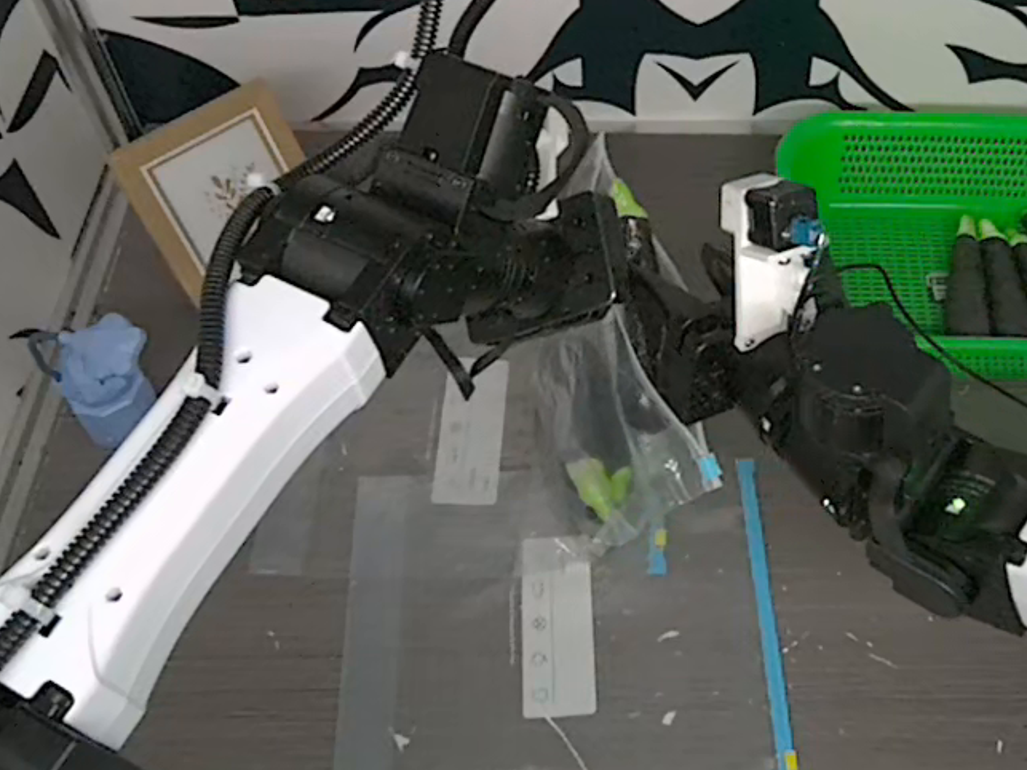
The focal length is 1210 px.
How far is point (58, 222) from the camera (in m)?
1.150
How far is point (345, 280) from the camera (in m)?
0.504
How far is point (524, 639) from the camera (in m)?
0.896
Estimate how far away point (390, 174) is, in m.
0.571
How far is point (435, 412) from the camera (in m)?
1.021
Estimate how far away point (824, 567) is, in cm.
93.4
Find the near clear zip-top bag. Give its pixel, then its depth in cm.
(505, 646), 89.7 cm
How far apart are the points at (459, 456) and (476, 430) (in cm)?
2.5
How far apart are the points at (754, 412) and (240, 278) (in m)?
0.289
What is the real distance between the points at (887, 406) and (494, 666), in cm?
46.0
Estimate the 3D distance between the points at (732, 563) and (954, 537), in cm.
37.6
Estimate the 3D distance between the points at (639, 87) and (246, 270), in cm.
76.8
